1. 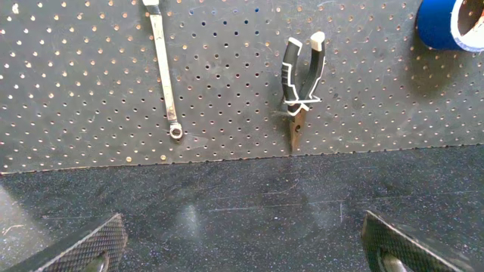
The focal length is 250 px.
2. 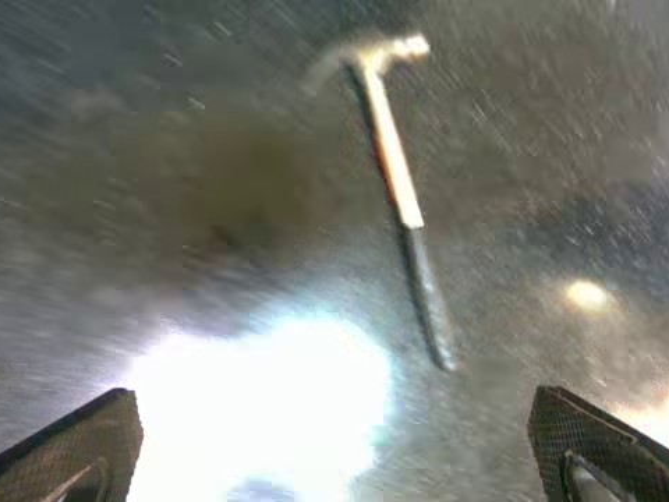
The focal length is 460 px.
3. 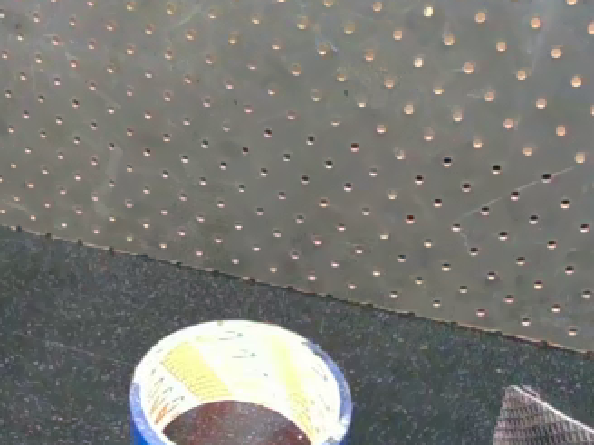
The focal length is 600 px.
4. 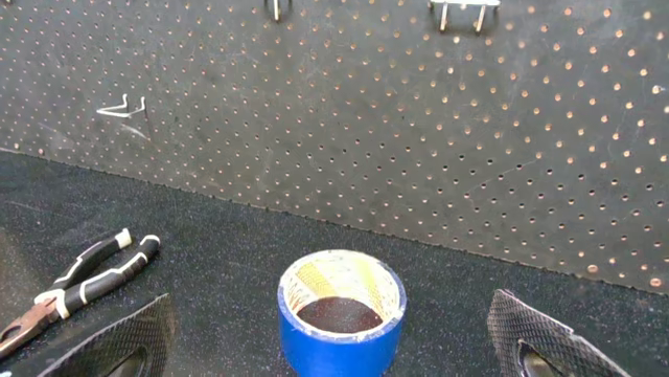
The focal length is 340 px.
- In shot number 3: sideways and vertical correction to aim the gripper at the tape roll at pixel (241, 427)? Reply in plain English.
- To point right at the tape roll at pixel (241, 427), I need to shift 5 millimeters to the right and 158 millimeters down.
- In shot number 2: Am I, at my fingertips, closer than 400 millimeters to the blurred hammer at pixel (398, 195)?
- yes
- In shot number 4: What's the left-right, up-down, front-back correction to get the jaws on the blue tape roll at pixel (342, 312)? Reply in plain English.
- The TCP reaches the blue tape roll at pixel (342, 312) after a tool-frame translation of 5 millimeters to the right, 155 millimeters down and 135 millimeters forward.
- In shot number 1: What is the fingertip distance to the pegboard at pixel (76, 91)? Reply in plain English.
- The pegboard at pixel (76, 91) is located 325 millimeters from the end effector's fingertips.
